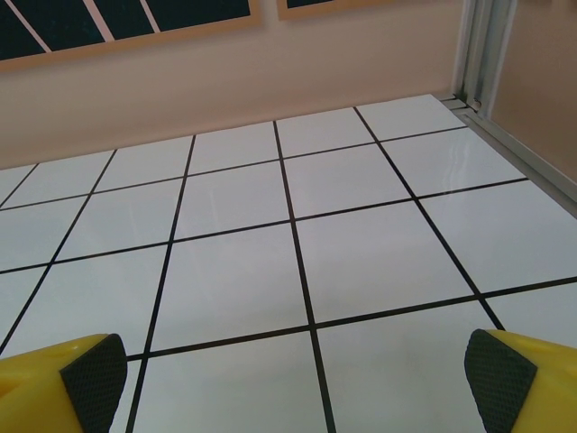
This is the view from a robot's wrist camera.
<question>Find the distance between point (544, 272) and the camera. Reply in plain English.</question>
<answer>Measured from the camera, point (544, 272) is 0.216 m away.</answer>
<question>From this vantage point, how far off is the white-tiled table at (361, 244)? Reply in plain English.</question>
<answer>The depth of the white-tiled table at (361, 244) is 0.257 m.</answer>
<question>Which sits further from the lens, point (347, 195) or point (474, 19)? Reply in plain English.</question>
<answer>Measured from the camera, the farther of point (474, 19) and point (347, 195) is point (474, 19).</answer>
